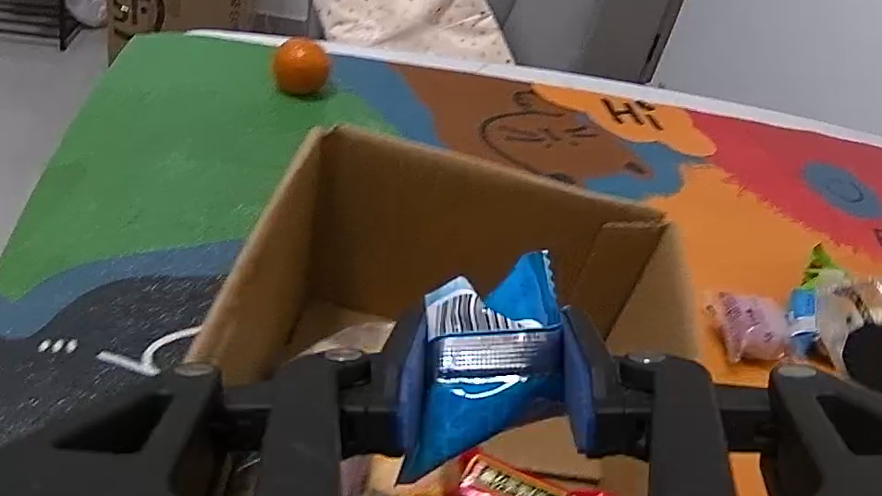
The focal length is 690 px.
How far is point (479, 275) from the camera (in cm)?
30.6
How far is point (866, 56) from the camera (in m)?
1.311
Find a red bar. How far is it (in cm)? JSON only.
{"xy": [530, 493], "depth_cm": 24.5}
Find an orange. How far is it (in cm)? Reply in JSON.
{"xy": [301, 66], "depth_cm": 47.3}
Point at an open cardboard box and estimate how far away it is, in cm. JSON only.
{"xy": [449, 185], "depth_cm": 28.5}
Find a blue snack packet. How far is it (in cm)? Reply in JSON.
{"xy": [490, 357], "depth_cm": 13.3}
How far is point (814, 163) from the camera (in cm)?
63.0
